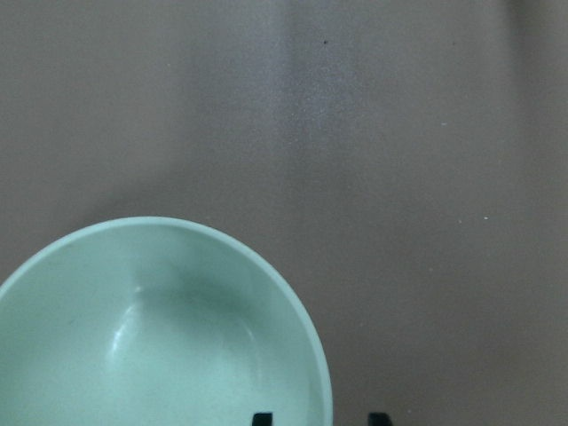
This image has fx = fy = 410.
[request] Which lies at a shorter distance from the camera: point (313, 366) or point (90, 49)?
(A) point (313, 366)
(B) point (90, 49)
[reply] (A)
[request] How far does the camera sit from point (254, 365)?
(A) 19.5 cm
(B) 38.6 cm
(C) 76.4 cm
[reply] (A)
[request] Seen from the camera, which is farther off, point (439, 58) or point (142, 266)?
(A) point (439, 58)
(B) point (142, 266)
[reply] (A)
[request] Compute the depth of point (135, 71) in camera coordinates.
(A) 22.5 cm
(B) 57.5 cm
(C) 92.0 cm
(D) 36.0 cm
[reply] (A)
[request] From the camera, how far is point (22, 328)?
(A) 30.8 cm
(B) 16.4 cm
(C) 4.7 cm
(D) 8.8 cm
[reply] (B)
